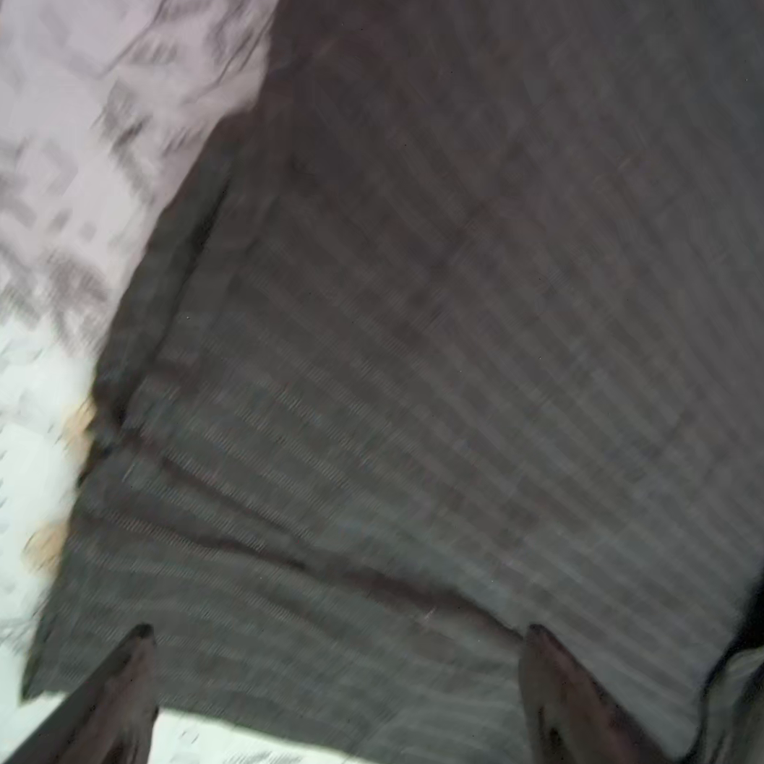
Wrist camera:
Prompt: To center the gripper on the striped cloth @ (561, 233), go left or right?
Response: Should be right.

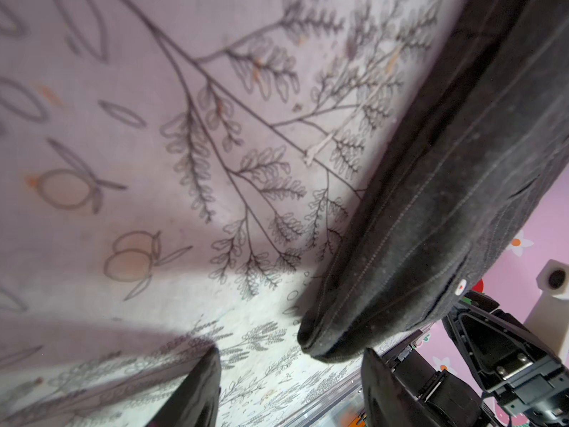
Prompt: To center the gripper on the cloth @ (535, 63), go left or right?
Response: Should be right.

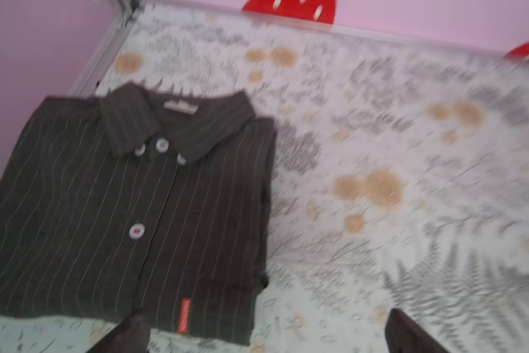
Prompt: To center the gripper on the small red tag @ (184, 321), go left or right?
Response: Should be left.

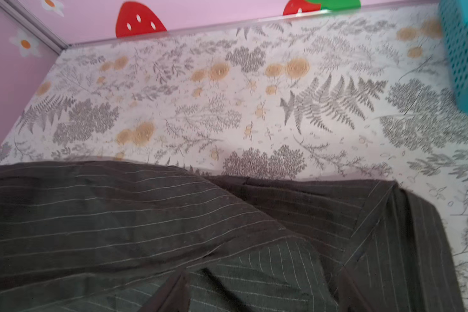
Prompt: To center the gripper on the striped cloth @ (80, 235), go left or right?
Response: Should be left.

